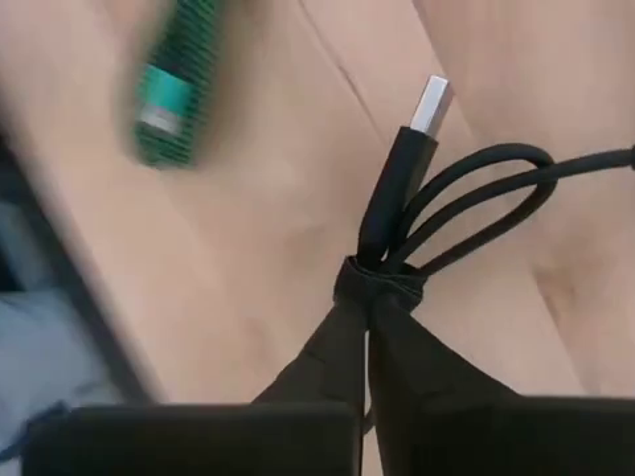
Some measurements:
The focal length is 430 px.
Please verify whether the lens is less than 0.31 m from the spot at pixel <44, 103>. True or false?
True

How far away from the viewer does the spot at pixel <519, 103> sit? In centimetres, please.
12.0 cm or so.

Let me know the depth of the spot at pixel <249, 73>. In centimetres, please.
13.8 cm, roughly.

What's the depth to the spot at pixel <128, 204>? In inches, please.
6.3 in or so.

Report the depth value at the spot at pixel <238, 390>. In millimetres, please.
Estimated at 164 mm.

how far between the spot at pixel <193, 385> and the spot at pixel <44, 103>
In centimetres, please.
Looks like 12.1 cm.

